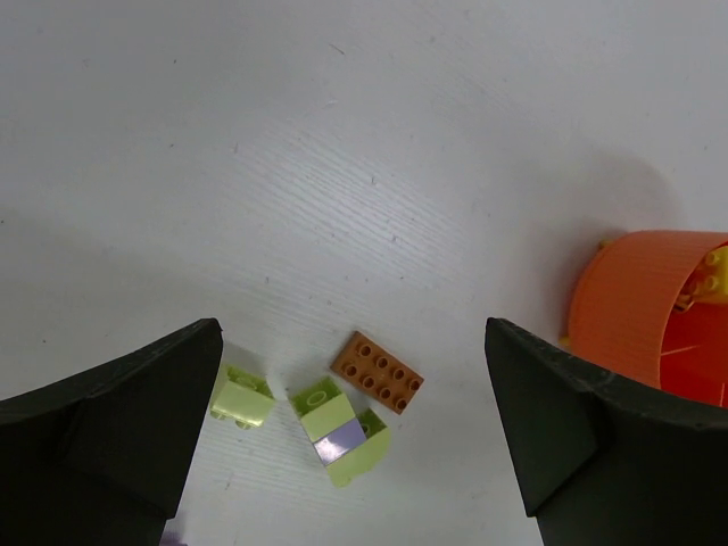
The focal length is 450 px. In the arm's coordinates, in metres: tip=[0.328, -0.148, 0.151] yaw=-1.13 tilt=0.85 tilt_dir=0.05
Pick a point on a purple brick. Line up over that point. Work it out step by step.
Purple brick: at (347, 437)
Spot straight below the gripper: (269, 280)
Gap right in the image ≈ 0.040 m
Gap up in the image ≈ -0.098 m
Image right, in the arm's axes = (cos(yaw), sin(yaw)) = (cos(-1.13), sin(-1.13)) = (0.427, -0.904)
Image up, in the arm's axes = (-sin(yaw), cos(yaw)) = (0.904, 0.427)
Move = gap right · image right + gap up · image up = 0.040 · (0.427, -0.904) + (-0.098) · (0.904, 0.427) = (-0.072, -0.078) m
Goal = tip + move = (0.328, -0.148) + (-0.072, -0.078) = (0.256, -0.226) m
Length of the move = √((-0.072)² + (-0.078)²) = 0.106 m
Already lined up (within 0.02 m)? 0.106 ≥ 0.02, so no
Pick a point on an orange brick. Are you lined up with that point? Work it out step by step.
Orange brick: at (365, 364)
Spot straight below the gripper: (269, 280)
Gap right in the image ≈ 0.061 m
Gap up in the image ≈ -0.060 m
Image right, in the arm's axes = (cos(yaw), sin(yaw)) = (cos(-1.13), sin(-1.13)) = (0.427, -0.904)
Image up, in the arm's axes = (-sin(yaw), cos(yaw)) = (0.904, 0.427)
Move = gap right · image right + gap up · image up = 0.061 · (0.427, -0.904) + (-0.060) · (0.904, 0.427) = (-0.028, -0.081) m
Goal = tip + move = (0.328, -0.148) + (-0.028, -0.081) = (0.300, -0.229) m
Length of the move = √((-0.028)² + (-0.081)²) = 0.086 m
Lined up (within 0.02 m)? 0.086 ≥ 0.02, so no
